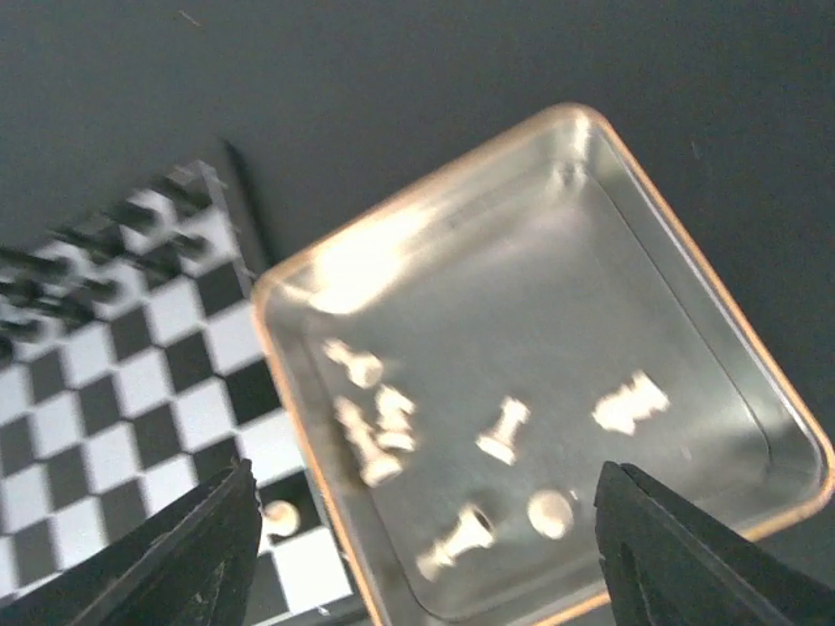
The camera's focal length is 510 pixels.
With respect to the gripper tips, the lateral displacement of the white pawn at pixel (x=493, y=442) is 3.4cm to the right.
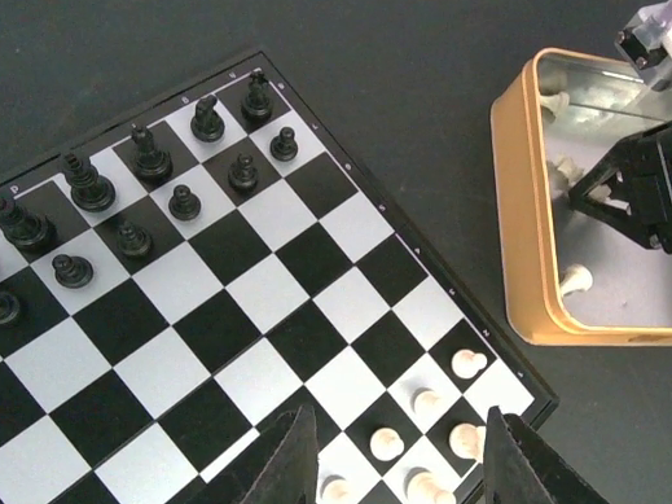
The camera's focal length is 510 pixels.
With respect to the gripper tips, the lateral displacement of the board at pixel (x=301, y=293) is 5.6cm to the left.
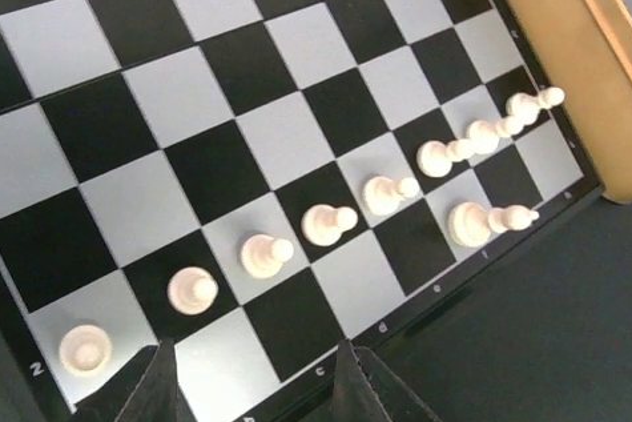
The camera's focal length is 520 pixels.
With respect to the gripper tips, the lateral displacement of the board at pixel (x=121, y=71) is 5.0cm to the left.
